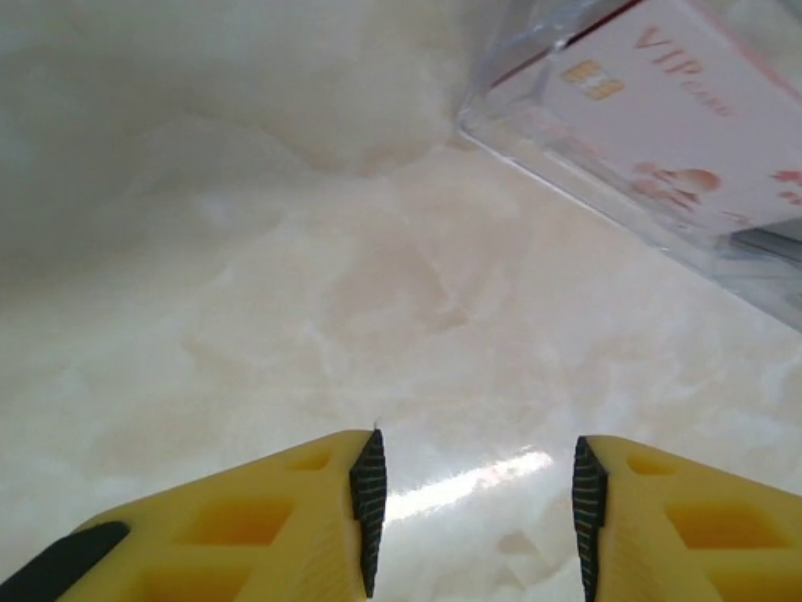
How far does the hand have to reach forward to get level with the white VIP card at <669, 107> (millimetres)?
65 millimetres
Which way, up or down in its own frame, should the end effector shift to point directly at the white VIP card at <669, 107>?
up
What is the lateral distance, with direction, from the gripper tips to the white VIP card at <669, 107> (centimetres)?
4.1 centimetres right
